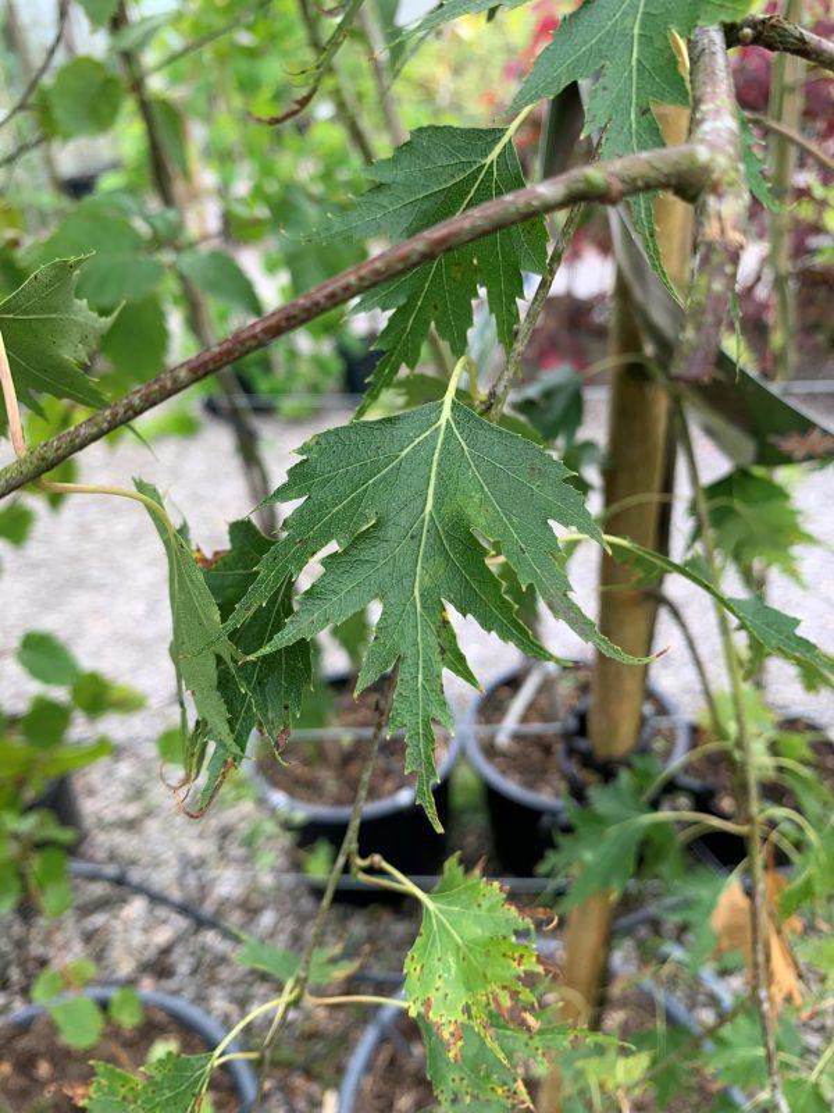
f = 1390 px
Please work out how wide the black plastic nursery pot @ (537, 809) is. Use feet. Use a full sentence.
From the image, the width of the black plastic nursery pot @ (537, 809) is estimated at 0.9 feet.

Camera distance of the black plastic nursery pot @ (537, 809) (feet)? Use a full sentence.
The camera sees the black plastic nursery pot @ (537, 809) at a depth of 5.6 feet.

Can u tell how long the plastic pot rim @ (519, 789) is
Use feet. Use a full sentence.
The span of the plastic pot rim @ (519, 789) along its longest direction is 0.9 feet.

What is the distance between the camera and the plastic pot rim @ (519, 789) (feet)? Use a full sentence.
The plastic pot rim @ (519, 789) appears at a camera distance of 5.7 feet.

